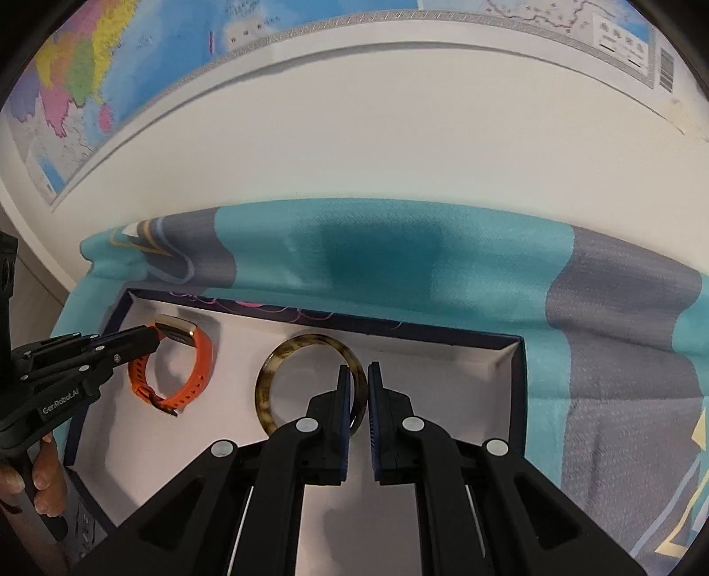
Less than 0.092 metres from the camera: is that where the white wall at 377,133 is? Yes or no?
no
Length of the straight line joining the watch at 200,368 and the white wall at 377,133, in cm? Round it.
17 centimetres
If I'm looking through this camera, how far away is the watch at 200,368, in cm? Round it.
14 centimetres
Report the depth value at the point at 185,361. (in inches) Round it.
6 inches
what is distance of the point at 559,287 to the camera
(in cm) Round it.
15 centimetres
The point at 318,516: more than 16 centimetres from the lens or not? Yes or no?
no
